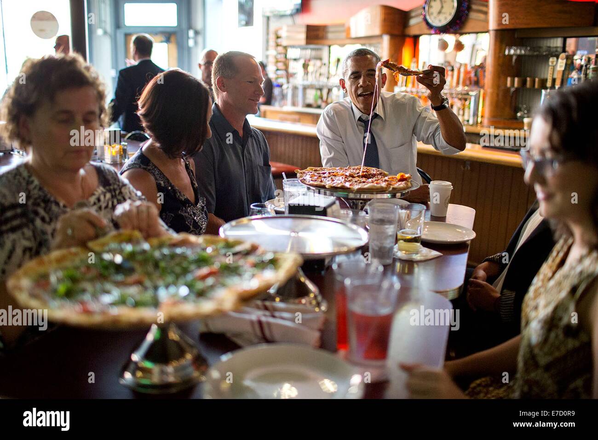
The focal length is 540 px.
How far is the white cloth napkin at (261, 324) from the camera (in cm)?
128.9
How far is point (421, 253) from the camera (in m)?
1.981
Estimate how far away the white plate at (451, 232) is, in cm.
226.4
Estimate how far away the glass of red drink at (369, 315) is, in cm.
109.9
